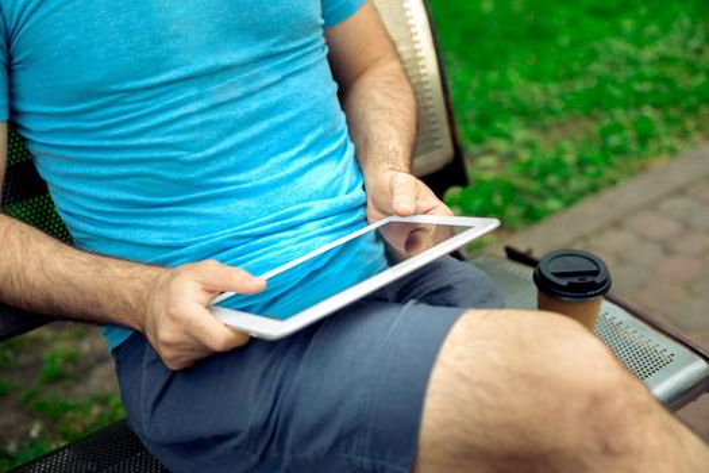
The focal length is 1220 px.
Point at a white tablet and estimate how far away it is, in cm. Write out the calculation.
Location: (400, 261)
Edges: (230, 326), (497, 220)
Size in the image = sqrt((497 - 230)^2 + (326 - 220)^2) = 287 px
Actual size: about 24.8 cm
Distance from the camera = focal length * actual size / size in the image = 1220 * 24.8 / 287 = 105.4 cm
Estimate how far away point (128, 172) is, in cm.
110.9
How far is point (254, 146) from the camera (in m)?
1.14
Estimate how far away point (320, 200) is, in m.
1.16
